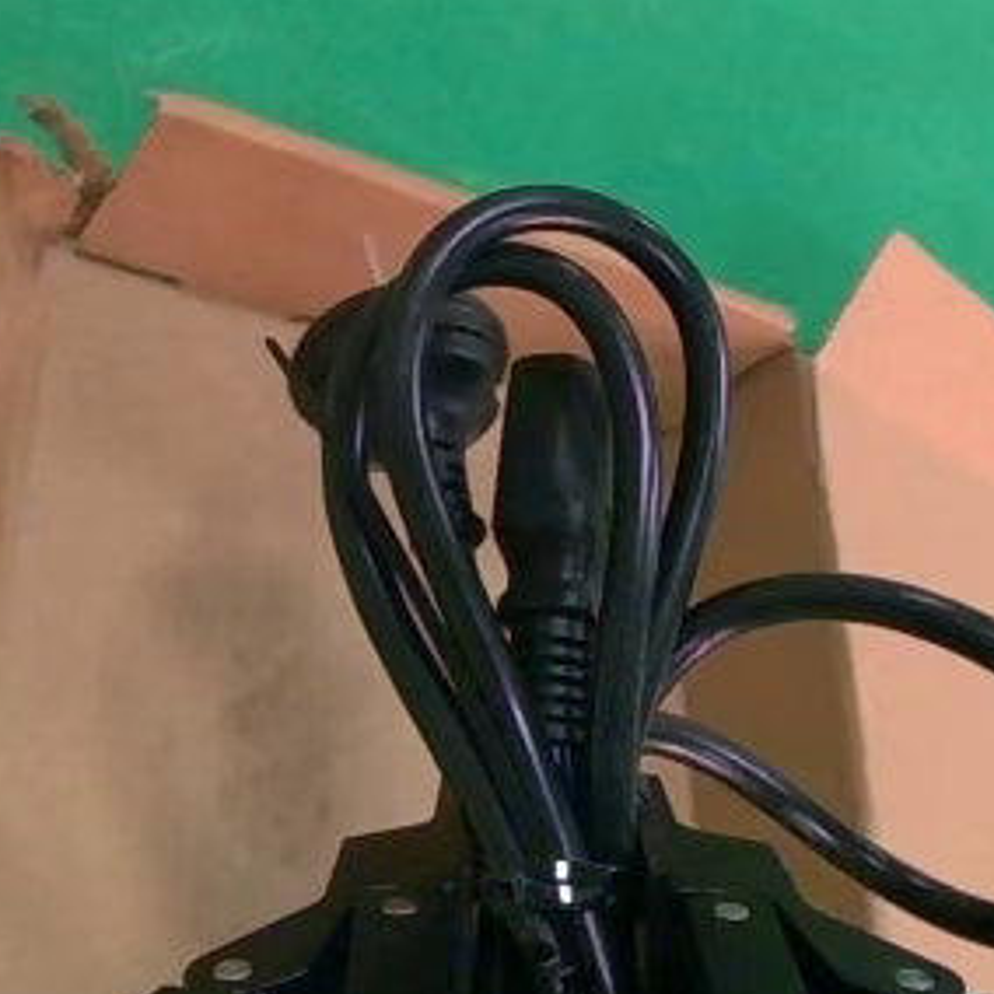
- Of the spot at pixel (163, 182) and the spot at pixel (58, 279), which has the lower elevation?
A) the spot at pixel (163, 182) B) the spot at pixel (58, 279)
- B)
